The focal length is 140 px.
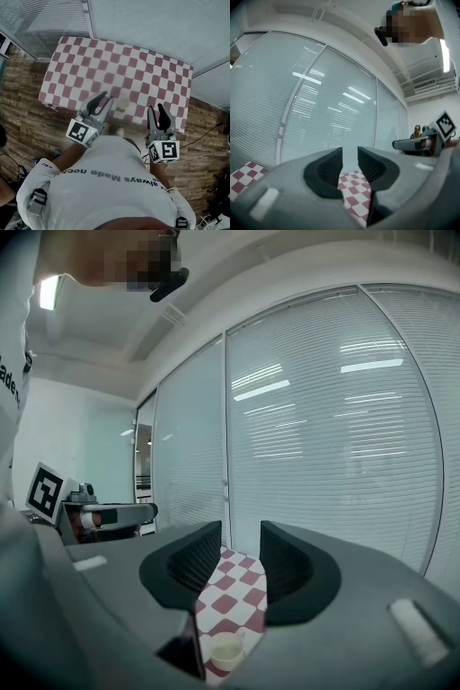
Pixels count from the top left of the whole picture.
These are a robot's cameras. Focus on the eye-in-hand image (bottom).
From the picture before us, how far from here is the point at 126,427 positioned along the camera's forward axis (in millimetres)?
2303

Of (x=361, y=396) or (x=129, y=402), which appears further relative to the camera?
(x=129, y=402)

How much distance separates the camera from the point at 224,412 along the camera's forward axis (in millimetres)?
889

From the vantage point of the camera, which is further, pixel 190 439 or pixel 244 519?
pixel 190 439

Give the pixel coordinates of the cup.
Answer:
[224,648]

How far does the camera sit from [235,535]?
81.7cm

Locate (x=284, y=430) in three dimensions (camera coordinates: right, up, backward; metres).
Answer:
(0.280, 0.157, -0.659)

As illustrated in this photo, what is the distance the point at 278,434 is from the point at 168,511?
133.4cm

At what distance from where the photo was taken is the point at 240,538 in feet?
2.604

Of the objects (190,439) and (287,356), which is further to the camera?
(190,439)

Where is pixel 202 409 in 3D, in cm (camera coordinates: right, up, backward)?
(-22.2, 39.6, -104.4)

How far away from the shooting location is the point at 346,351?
1.445 feet

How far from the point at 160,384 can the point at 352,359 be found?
2.122 metres

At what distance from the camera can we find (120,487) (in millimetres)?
2179

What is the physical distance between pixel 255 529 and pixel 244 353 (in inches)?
46.23

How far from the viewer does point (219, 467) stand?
90.6 centimetres

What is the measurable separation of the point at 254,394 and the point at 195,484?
786mm

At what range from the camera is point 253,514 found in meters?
0.747
